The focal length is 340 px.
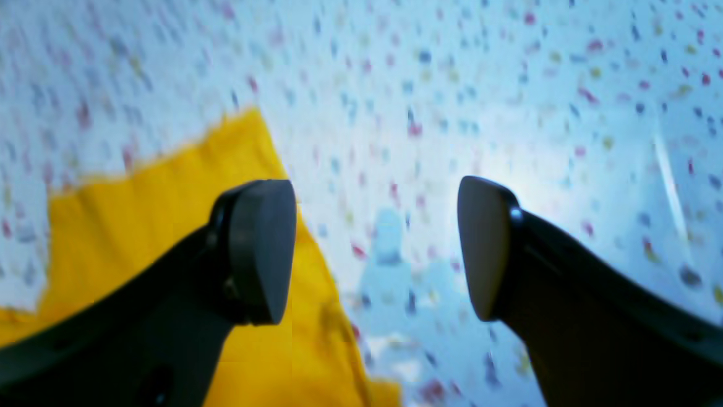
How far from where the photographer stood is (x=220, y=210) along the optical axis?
8.1 cm

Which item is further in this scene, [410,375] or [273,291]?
[410,375]

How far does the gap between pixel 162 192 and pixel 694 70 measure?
47.0 centimetres

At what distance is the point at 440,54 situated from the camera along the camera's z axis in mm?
306

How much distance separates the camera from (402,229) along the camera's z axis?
25.8 cm

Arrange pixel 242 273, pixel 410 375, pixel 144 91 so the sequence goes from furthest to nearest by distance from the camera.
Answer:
pixel 144 91
pixel 410 375
pixel 242 273

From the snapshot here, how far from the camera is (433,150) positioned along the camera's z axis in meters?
0.278

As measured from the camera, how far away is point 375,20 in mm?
321

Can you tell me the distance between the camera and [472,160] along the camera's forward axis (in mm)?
273

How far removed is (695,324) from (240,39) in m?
0.360

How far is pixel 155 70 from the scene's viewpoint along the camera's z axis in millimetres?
316

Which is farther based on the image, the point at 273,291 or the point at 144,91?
the point at 144,91

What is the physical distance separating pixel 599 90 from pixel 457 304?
22.5cm

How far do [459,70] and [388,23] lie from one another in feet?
0.269

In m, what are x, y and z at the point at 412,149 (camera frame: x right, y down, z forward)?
(0.043, -0.044, 0.279)

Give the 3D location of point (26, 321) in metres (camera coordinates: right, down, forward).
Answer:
(-0.245, 0.087, 0.251)

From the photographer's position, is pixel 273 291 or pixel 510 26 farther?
pixel 510 26

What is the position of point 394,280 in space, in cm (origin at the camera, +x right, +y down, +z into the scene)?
(2.5, 5.6, 24.7)

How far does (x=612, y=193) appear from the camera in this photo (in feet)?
0.847

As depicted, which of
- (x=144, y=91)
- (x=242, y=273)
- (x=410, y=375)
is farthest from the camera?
(x=144, y=91)

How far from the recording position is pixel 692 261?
0.781 feet

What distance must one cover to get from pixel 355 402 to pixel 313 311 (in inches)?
2.57

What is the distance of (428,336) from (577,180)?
17.0cm
